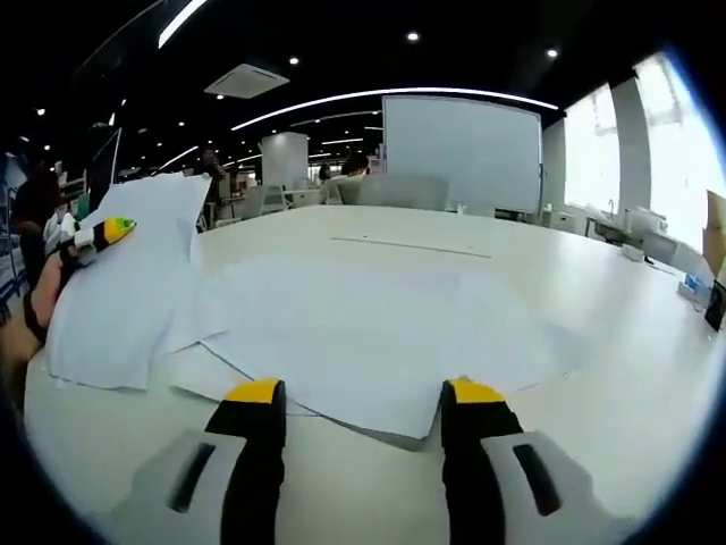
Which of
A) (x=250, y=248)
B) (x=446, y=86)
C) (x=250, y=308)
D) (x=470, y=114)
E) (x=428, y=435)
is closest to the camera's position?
(x=428, y=435)

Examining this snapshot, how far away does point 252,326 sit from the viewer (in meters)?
0.180

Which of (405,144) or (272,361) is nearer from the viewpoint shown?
(272,361)

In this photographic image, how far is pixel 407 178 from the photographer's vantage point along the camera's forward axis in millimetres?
1053

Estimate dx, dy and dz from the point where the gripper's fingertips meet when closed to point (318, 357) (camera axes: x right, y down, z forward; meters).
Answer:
(-0.041, -0.002, 0.022)

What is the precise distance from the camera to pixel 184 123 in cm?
296.3

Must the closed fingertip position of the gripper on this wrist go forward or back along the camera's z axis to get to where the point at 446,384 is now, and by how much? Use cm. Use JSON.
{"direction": "back", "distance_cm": 2.4}

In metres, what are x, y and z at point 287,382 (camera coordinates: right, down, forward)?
(-0.045, 0.062, 0.127)

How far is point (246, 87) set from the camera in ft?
7.627

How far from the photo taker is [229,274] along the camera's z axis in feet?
0.950

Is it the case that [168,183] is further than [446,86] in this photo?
No

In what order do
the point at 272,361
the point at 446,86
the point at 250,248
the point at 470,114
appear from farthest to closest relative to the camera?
the point at 446,86, the point at 470,114, the point at 250,248, the point at 272,361

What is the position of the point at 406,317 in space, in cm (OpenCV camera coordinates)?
(3.6, 3.4, 19.6)

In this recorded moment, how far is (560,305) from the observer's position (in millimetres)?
197

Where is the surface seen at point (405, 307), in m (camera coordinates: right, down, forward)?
(0.038, 0.028, 0.212)

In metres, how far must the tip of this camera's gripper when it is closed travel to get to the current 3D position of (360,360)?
0.024

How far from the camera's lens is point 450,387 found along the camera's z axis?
3.71 inches

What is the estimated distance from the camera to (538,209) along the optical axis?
3.444ft

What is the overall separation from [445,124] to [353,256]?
3.603ft

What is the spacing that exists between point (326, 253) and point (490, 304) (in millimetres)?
249

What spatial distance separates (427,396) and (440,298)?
125 millimetres

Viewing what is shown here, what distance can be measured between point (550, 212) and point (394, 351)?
324.4cm

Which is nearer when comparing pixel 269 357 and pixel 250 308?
pixel 269 357

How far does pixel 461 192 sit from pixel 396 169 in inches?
14.18

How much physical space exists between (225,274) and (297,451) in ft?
0.893

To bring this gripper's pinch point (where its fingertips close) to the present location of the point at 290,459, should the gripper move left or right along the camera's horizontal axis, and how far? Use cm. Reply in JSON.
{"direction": "left", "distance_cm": 4.4}

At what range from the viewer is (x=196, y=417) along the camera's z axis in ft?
0.299
